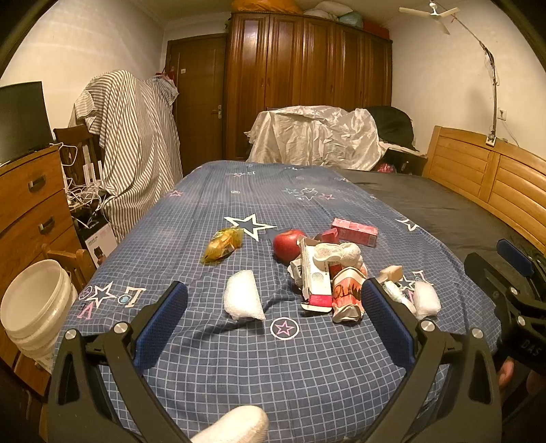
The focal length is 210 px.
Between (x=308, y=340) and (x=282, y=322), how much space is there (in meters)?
0.049

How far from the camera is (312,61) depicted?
1.766m

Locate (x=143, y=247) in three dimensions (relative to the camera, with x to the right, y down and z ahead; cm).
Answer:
(-31.6, 5.5, 43.5)

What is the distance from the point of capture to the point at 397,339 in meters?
0.068

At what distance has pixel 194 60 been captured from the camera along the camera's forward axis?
2.024 meters

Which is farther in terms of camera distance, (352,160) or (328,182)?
(352,160)

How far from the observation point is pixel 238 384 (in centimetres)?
19.3

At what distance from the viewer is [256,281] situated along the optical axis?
37.6 cm

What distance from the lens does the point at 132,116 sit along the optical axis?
1.095 metres

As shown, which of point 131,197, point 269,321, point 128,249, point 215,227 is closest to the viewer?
point 269,321

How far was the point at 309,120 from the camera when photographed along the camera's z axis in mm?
1612

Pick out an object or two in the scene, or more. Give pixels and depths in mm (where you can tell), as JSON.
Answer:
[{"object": "white bubble-wrap wad", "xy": [243, 295], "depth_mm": 294}, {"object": "white bucket", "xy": [36, 307]}, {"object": "blue checked sheet", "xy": [239, 368], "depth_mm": 214}, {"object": "red apple", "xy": [287, 244], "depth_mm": 431}]

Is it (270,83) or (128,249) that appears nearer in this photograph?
(128,249)

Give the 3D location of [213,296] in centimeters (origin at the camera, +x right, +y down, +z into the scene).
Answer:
(-10.3, 12.1, 32.9)

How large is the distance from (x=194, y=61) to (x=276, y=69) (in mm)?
1253

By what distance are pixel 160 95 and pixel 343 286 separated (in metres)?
2.535

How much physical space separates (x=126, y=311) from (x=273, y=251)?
1.074 feet

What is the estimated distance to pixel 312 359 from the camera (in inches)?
9.10
